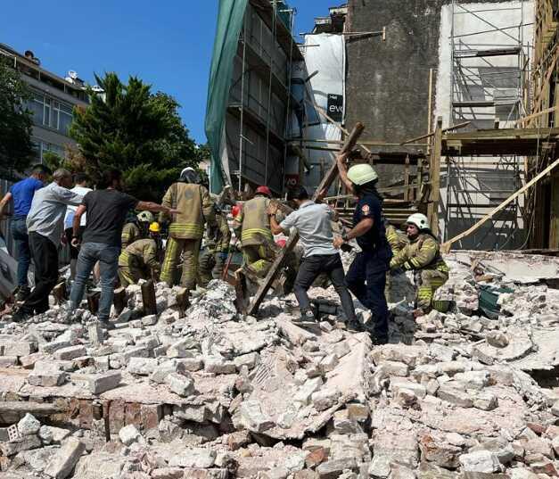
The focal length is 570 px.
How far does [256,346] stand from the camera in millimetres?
4773

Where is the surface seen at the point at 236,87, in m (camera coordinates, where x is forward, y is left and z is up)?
(16.00, 1.21, 4.29)

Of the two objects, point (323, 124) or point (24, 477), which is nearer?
point (24, 477)

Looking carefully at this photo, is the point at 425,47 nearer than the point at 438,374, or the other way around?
the point at 438,374

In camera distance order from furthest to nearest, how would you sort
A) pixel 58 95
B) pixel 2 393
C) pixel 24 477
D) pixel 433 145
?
pixel 58 95 > pixel 433 145 > pixel 2 393 > pixel 24 477

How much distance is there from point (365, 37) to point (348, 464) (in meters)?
17.9

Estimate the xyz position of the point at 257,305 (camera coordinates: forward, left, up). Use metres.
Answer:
(6.07, 0.24, -0.71)

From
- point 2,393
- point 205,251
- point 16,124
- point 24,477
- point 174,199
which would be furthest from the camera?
point 16,124

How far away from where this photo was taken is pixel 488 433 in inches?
141

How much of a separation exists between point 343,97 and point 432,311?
529 inches

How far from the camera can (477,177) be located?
1709cm

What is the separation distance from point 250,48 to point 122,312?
11606 millimetres

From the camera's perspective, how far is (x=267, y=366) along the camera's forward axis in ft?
14.3

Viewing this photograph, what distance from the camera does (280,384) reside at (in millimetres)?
4176

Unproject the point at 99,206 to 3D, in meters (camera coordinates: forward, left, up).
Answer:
(5.46, 1.74, 0.32)

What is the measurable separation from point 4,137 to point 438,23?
1405 cm

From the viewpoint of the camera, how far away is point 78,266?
5480 millimetres

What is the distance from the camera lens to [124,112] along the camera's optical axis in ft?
61.3

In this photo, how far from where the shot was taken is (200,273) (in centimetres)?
844

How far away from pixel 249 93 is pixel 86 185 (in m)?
10.5

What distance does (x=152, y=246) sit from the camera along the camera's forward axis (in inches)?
312

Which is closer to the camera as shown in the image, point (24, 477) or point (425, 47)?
point (24, 477)

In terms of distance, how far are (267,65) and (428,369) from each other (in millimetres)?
14462
